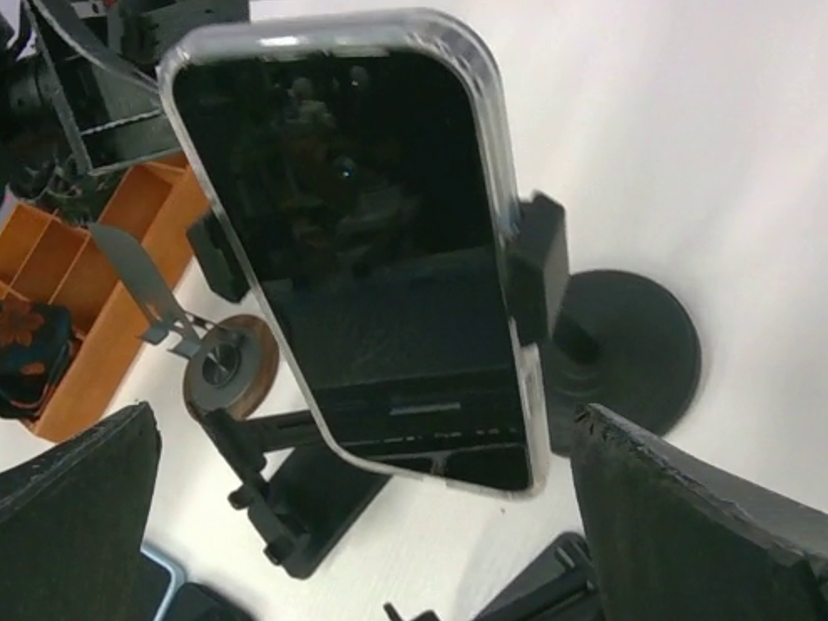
<question>If the robot picked up the phone at (335, 112) and carried it to the round-based stand at (621, 355), would that object end up farther from the camera or closer to it than where it started?</question>
<answer>Farther.</answer>
<question>Should the gripper move to the right or to the left in order to line up with the round-based stand at (621, 355)?</question>
<answer>Right.</answer>
<question>Versus the round-based stand at (621, 355), is the phone at (335, 112) further right or further left in the image?</question>
<answer>Left.</answer>
<question>Toward the round-based stand at (621, 355) in the image: is the phone at (335, 112) moved up or down?</question>
<answer>Down.</answer>
